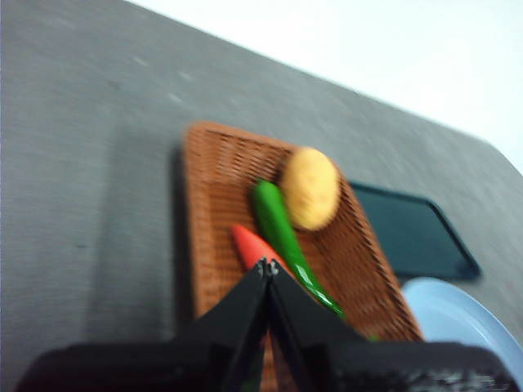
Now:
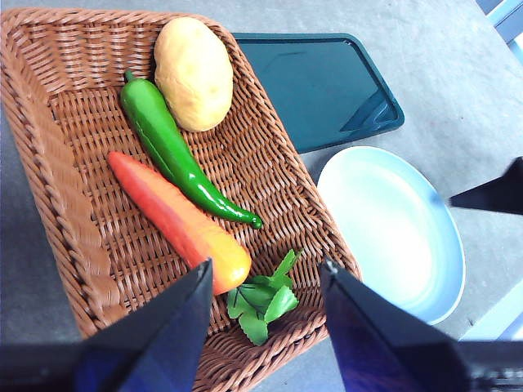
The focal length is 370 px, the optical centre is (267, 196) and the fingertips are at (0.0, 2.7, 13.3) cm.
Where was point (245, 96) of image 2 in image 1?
[347, 213]
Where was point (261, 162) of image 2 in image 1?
[353, 264]
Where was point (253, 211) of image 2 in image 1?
[337, 306]
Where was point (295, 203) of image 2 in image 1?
[381, 303]
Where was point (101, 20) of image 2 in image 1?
[252, 139]
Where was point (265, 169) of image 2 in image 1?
[355, 271]
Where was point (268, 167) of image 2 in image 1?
[358, 270]
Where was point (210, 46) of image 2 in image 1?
[326, 169]
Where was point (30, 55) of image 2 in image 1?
[197, 150]
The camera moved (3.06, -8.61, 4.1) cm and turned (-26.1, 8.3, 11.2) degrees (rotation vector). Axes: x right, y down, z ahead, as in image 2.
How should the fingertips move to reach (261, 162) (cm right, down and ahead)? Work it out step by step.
In image 1: (353, 264)
Lens distortion: small
Without the rotation = (353, 264) rotated by (26.1, -8.3, -11.2) degrees = (294, 80)
Parallax in y = 80 − 162 = -82 px
Pixels from centre = 80 − 196 = -116 px
Depth = (focal length × move down − pixels from centre × move ahead) / parallax = (370 × (-8.61) − (-116) × 4.1) / (-82) = (-3185.7 − (-475.6)) / (-82) = -2710.1 / (-82) = 33.0 cm
Right of the camera = (x − centre x) × depth / focal length = (261 − 267) × 33.0 / 370 = -0.5 cm
Down from the camera = (y − centre y) × depth / focal length = (162 − 196) × 33.0 / 370 = -3.0 cm
From the fingertips = (right, down, depth) − fingertips = (-0.5, -3.0, 33.0) − (0.0, 2.7, 13.3) = (-0.5, -5.7, 19.7) cm
Between the fingers? no
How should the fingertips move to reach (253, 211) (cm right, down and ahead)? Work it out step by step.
In image 1: (337, 306)
Lens distortion: small
Without the rotation = (337, 306) rotated by (26.1, -8.3, -11.2) degrees = (284, 124)
Parallax in y = 124 − 211 = -87 px
Pixels from centre = 124 − 196 = -72 px
Depth = (focal length × move down − pixels from centre × move ahead) / parallax = (370 × (-8.61) − (-72) × 4.1) / (-87) = (-3185.7 − (-295.2)) / (-87) = -2890.5 / (-87) = 33.2 cm
Right of the camera = (x − centre x) × depth / focal length = (253 − 267) × 33.2 / 370 = -1.3 cm
Down from the camera = (y − centre y) × depth / focal length = (211 − 196) × 33.2 / 370 = 1.3 cm
From the fingertips = (right, down, depth) − fingertips = (-1.3, 1.3, 33.2) − (0.0, 2.7, 13.3) = (-1.3, -1.4, 19.9) cm
Between the fingers? no
